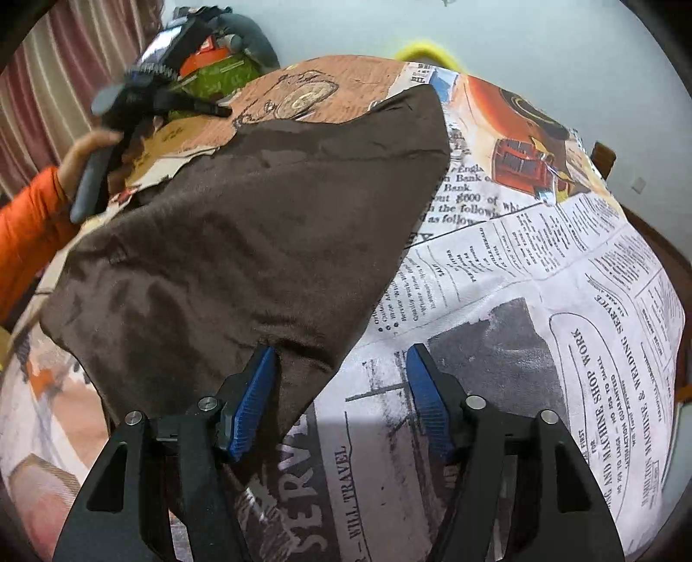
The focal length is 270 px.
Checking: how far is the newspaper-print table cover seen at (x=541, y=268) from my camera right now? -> 112 mm
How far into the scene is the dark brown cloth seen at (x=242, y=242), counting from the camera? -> 139 mm
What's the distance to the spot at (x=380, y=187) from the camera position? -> 150 mm
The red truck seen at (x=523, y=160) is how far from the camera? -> 155 mm
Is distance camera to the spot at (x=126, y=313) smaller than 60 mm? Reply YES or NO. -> NO
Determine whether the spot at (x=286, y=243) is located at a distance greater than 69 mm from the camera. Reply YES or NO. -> YES
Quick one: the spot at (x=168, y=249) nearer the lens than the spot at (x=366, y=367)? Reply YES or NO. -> NO
